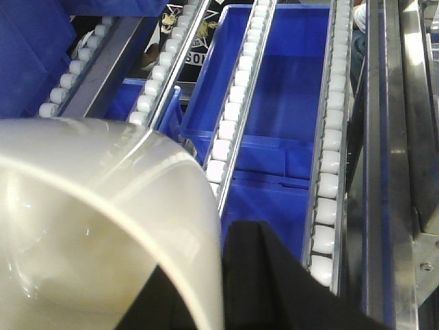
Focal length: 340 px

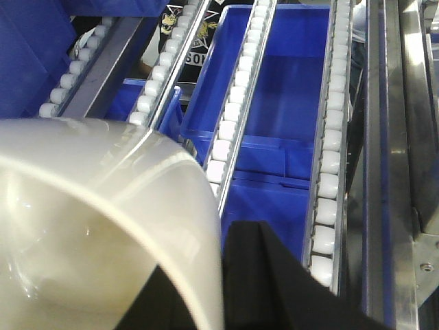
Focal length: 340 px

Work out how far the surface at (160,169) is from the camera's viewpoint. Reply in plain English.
9.9 cm, roughly.
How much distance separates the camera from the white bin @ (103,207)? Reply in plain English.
About 7.2 cm.
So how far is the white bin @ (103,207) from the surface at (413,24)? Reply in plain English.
Somewhere around 63.2 cm.
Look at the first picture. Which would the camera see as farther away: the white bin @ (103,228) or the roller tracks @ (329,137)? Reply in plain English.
It would be the roller tracks.
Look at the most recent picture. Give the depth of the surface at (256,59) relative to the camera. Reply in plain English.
The camera is 56.9 cm from the surface at (256,59).
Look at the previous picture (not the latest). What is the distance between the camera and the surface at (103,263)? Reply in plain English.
Somewhere near 14.7 cm.
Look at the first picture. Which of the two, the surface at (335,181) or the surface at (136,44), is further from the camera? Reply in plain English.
The surface at (136,44) is the more distant one.
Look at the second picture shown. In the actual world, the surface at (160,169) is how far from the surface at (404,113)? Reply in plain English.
Estimated: 43.5 cm.
